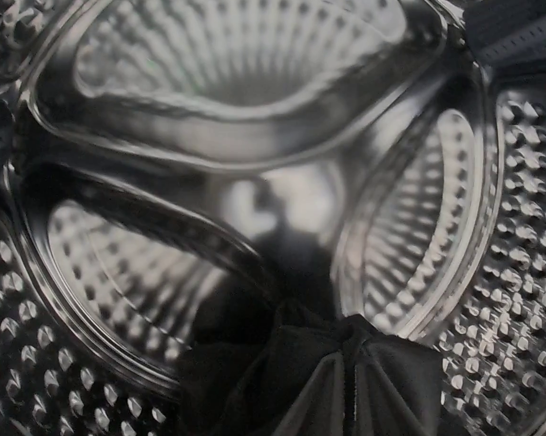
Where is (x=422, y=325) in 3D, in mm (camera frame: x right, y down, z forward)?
(196, 149, 276)

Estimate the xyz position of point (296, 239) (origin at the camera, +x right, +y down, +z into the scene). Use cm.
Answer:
(1.6, 1.5, 17.3)

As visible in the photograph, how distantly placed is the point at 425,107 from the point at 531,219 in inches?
6.70

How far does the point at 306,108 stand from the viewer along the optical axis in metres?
0.17

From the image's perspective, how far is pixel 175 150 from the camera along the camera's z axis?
165 mm

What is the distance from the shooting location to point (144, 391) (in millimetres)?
241

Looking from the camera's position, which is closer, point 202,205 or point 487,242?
point 202,205

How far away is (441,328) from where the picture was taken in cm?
25.1

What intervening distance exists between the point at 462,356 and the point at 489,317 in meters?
0.06

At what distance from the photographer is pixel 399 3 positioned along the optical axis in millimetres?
177

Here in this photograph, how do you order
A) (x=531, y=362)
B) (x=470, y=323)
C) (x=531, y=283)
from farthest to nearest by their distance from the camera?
(x=470, y=323), (x=531, y=283), (x=531, y=362)

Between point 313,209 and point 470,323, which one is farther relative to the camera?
point 470,323

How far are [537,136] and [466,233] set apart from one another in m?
0.16

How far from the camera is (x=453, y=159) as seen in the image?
0.26 m

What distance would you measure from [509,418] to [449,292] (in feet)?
0.57

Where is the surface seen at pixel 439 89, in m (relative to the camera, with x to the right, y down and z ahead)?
(0.148, -0.126, 0.181)

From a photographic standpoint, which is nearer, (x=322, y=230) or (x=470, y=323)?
(x=322, y=230)

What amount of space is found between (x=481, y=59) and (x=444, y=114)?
0.07 m

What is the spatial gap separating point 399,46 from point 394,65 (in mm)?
27

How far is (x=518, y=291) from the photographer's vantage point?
0.558ft

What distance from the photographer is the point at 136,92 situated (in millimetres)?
166

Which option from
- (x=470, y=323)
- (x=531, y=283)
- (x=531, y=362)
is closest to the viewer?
(x=531, y=362)

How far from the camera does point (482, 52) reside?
0.14 meters
